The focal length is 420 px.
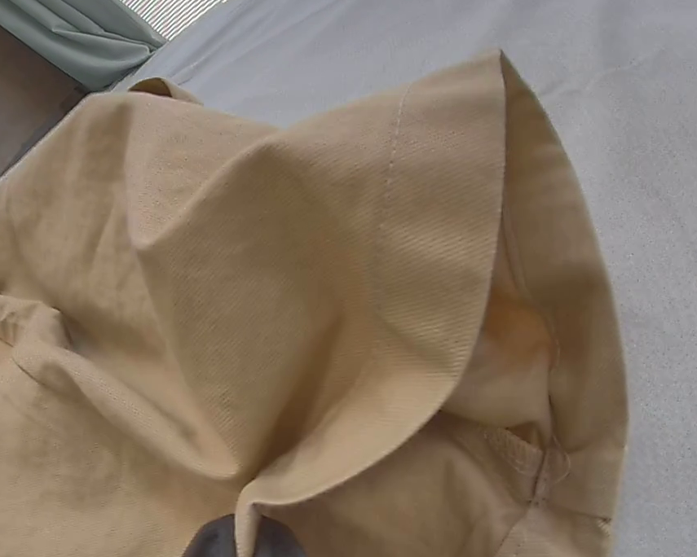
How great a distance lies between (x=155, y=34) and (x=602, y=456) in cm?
137.6

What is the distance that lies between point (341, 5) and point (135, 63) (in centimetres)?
95.1

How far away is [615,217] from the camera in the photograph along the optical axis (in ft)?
0.394

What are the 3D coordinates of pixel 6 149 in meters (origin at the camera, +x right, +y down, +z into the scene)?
(-0.910, -0.376, 0.885)

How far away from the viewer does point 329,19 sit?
0.365m

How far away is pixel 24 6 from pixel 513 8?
4.266 ft

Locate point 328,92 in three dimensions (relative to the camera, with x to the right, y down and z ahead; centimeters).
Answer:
(-0.9, -12.1, 26.5)

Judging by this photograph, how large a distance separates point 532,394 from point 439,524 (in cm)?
3.8

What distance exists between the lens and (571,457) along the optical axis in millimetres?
92

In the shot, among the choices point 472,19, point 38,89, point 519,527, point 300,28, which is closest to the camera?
point 519,527

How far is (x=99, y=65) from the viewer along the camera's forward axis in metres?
1.001

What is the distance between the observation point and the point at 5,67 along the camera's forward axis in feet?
2.975

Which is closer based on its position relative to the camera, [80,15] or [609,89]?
[609,89]

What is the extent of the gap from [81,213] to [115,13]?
124.3cm

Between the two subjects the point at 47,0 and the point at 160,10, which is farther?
the point at 160,10

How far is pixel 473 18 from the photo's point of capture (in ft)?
0.754

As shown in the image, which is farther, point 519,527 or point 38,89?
point 38,89

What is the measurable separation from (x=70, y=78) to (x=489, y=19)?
1413 millimetres

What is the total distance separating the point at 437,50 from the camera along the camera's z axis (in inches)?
8.91

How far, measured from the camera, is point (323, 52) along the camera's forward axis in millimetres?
318

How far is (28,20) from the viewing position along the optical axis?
2.826 feet

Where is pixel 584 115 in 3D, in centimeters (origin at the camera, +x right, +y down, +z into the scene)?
(8.9, -5.9, 14.7)

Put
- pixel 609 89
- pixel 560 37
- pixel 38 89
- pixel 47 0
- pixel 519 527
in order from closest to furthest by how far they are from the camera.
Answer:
pixel 519 527
pixel 609 89
pixel 560 37
pixel 47 0
pixel 38 89
